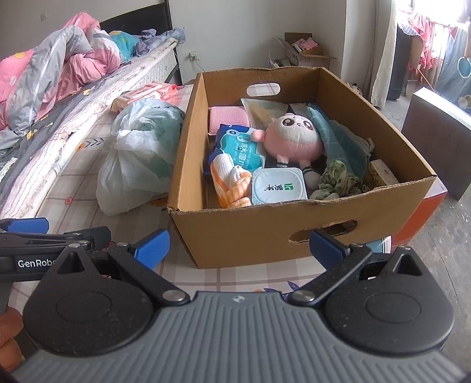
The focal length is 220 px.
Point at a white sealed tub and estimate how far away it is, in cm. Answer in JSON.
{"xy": [278, 186], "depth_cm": 26.9}
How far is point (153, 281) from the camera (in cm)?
6.1
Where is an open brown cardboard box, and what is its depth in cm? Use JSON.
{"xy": [265, 227], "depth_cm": 20.2}
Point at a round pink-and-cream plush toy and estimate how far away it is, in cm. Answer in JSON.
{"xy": [291, 138], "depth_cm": 33.1}
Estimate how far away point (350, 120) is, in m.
0.366
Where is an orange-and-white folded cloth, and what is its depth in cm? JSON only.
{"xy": [232, 183], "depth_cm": 27.9}
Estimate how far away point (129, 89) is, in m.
0.819
